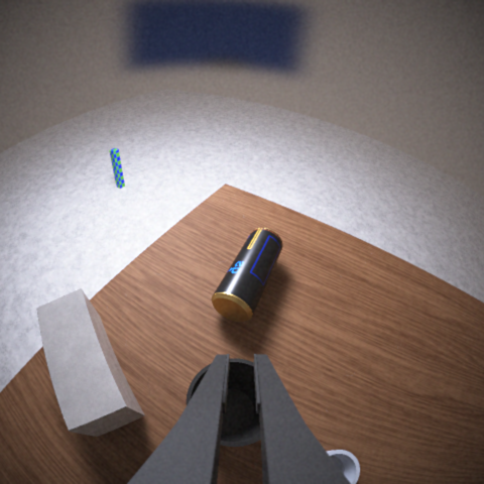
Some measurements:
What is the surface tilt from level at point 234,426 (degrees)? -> approximately 0°
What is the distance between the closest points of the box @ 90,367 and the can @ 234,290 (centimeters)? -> approximately 13.3 cm
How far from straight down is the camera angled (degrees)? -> approximately 46°
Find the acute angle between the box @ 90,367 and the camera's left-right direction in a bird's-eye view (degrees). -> approximately 53°
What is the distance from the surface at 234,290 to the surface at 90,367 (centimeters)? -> approximately 17.1 cm
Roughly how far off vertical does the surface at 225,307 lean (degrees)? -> approximately 0°
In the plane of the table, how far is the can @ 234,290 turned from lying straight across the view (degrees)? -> approximately 67°
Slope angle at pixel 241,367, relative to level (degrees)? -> approximately 87°
